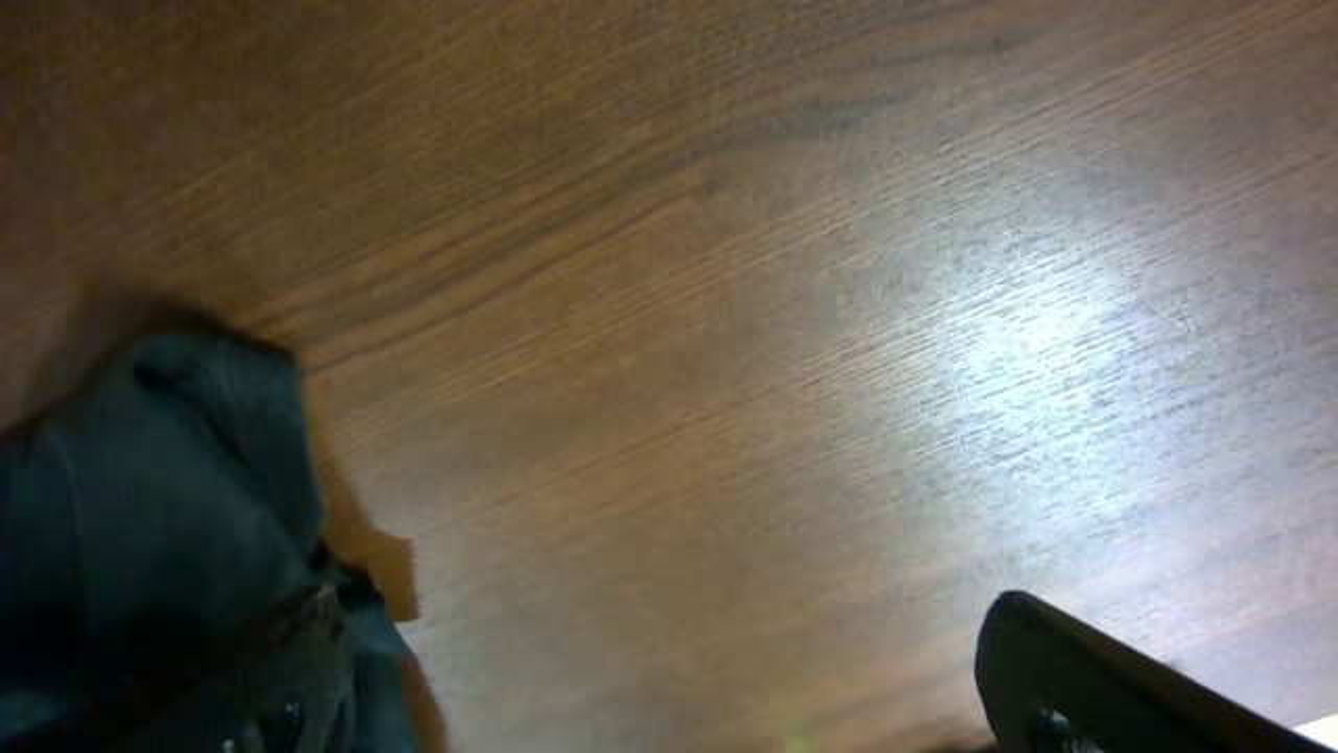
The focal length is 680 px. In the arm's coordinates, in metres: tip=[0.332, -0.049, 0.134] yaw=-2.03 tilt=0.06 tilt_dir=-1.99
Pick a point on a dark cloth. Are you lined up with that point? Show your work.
Dark cloth: at (159, 503)
Spot straight below the gripper: (637, 299)
Gap right in the image ≈ -0.177 m
Gap up in the image ≈ -0.075 m
Image right, in the arm's axes = (cos(yaw), sin(yaw)) = (cos(-2.03), sin(-2.03)) = (-0.443, -0.896)
Image up, in the arm's axes = (-sin(yaw), cos(yaw)) = (0.896, -0.443)
Move = gap right × image right + gap up × image up = -0.177 × (-0.443, -0.896) + (-0.075) × (0.896, -0.443) = (0.011, 0.192) m
New position = tip + move = (0.332, -0.049) + (0.011, 0.192) = (0.343, 0.143) m
Length of the move = √(0.011² + 0.192²) = 0.192 m
Lined up (within 0.02 m)? 0.192 ≥ 0.02, so no
